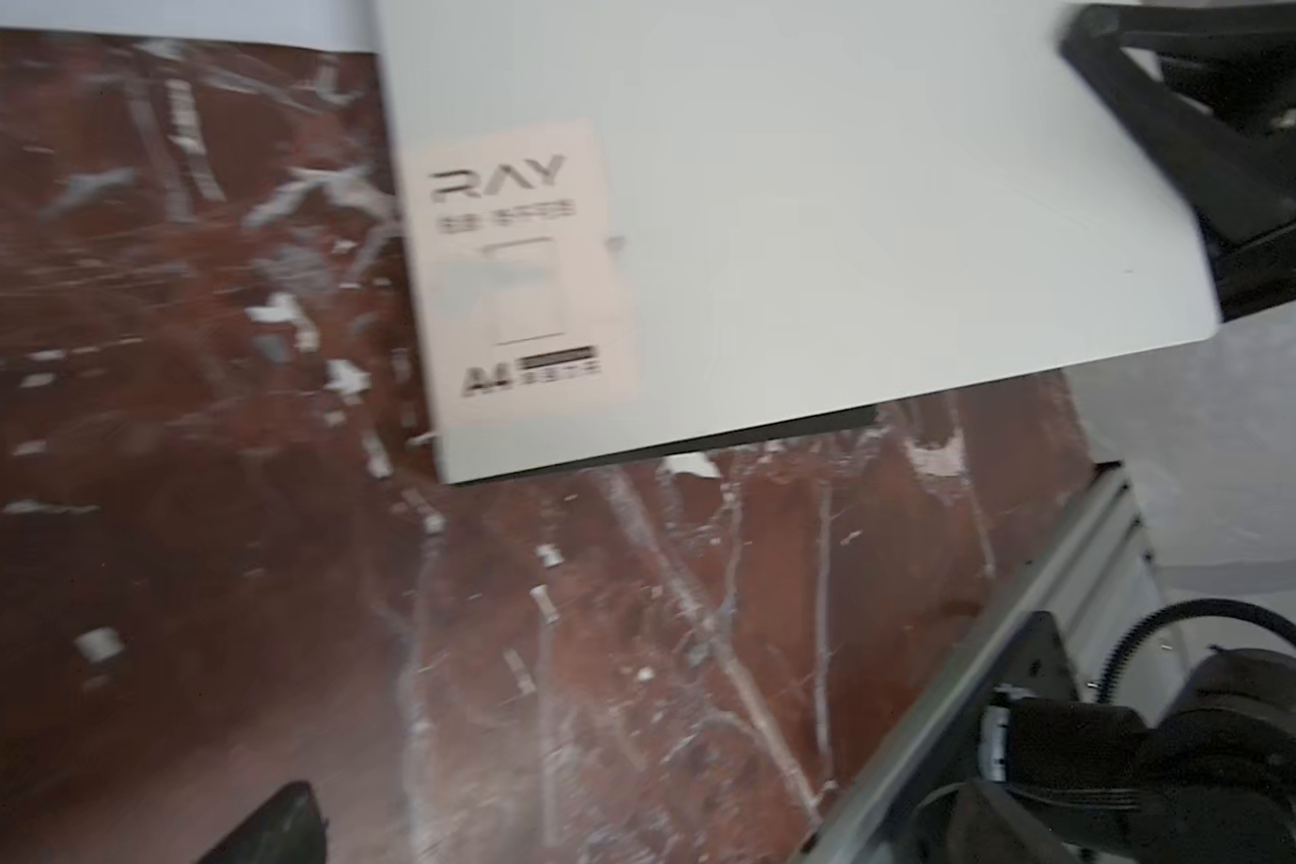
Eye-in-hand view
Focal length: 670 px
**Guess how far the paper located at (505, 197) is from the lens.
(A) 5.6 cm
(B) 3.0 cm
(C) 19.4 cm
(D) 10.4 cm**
C

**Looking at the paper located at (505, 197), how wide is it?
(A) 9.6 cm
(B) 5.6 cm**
B

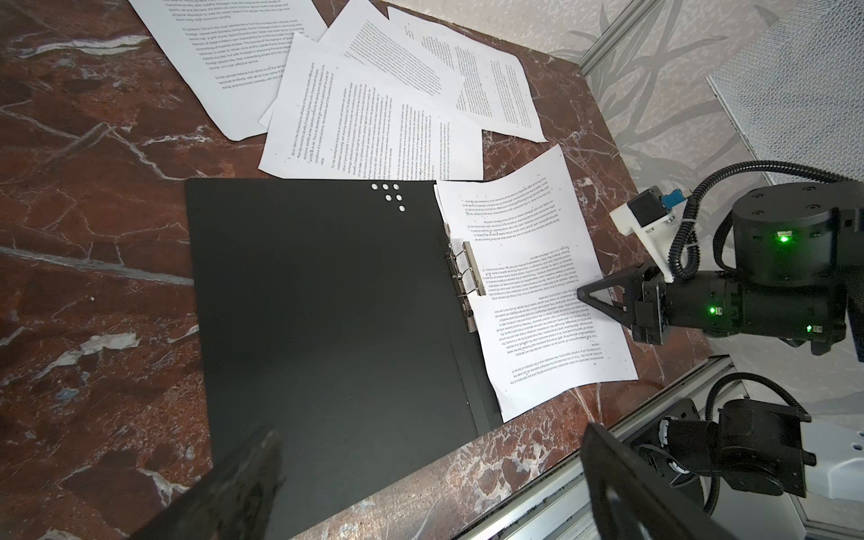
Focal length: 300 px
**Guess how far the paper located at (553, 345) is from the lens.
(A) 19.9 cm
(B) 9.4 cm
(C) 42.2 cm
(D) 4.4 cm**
C

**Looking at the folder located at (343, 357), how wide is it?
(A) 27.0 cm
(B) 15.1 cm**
A

